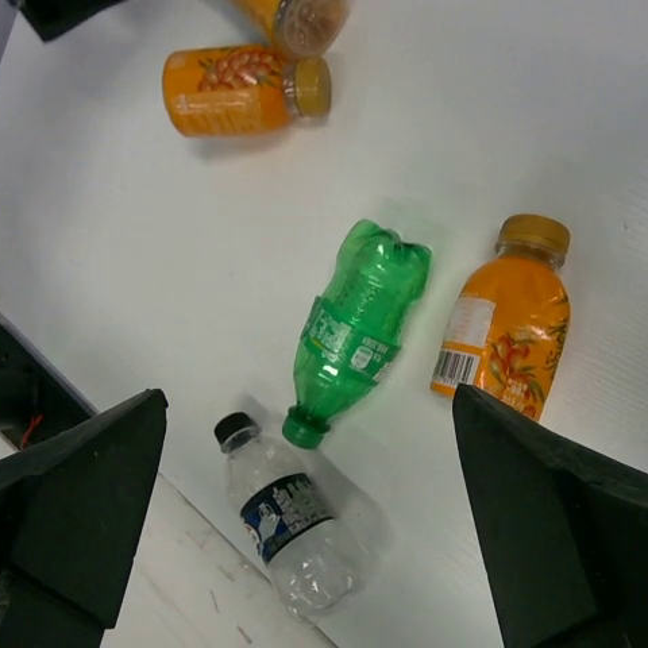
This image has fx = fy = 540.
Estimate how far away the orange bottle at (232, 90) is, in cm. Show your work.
Physical size ~ 12.2 cm
Endpoints: (163, 97), (330, 82)
Apparent size = sqrt((330 - 163)**2 + (97 - 82)**2) = 168 px
Distance = focal length * physical size / apparent size = 540 * 12.2 / 168 = 39.2 cm
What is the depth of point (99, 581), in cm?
10.5
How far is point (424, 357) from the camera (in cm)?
36.6
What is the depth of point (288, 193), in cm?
42.2
